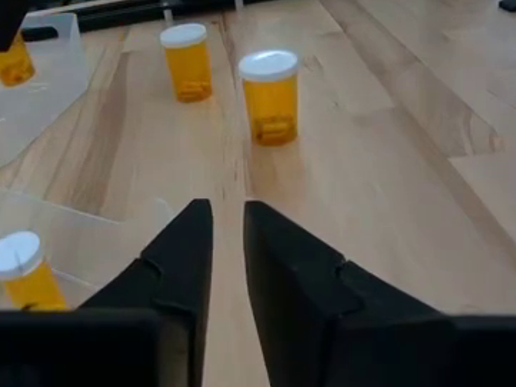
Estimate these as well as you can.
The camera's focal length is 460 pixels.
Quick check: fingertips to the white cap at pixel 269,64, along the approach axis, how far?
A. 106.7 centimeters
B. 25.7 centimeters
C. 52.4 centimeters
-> B. 25.7 centimeters
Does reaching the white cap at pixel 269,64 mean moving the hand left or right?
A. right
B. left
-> A. right
